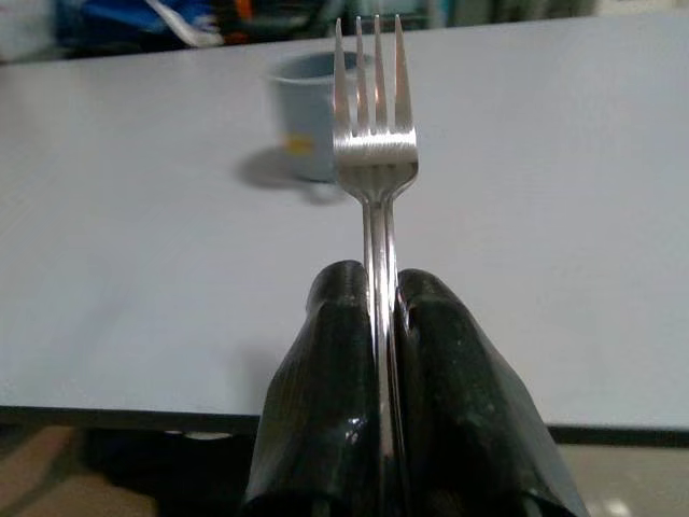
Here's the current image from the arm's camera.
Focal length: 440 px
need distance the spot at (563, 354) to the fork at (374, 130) About 5 inches
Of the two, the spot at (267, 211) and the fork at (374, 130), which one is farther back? The spot at (267, 211)
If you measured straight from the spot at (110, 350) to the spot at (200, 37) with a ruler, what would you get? About 31 inches
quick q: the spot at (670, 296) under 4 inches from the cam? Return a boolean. False
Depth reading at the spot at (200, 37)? About 33 inches
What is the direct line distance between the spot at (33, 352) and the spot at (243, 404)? About 5 inches
